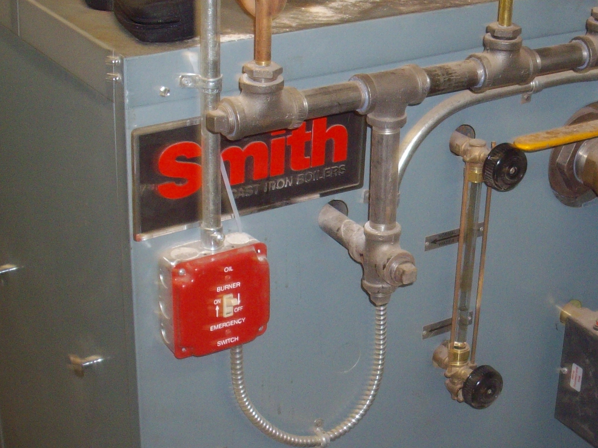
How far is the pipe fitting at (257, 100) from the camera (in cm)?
107.2
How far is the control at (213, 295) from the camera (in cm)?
120.5
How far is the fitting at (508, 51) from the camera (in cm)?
123.7
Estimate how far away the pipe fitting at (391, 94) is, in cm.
116.5
